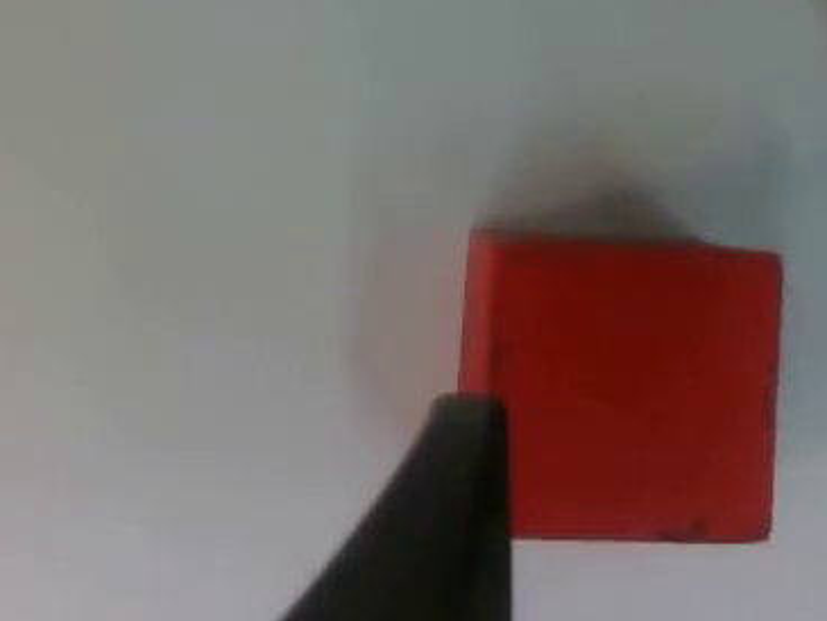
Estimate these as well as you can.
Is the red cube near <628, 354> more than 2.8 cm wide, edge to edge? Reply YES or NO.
YES
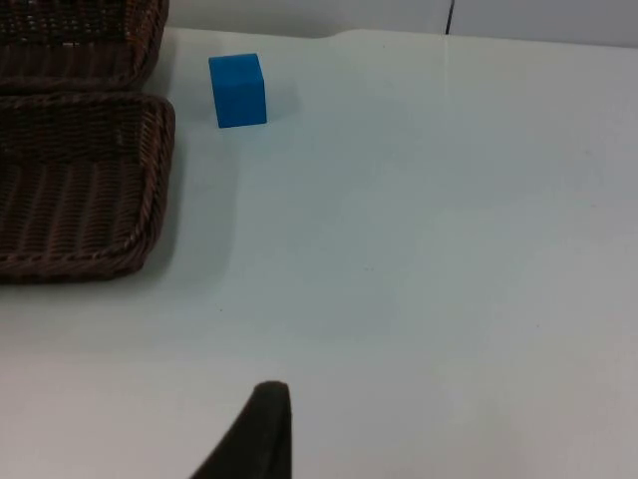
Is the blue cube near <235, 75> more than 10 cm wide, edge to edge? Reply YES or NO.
NO
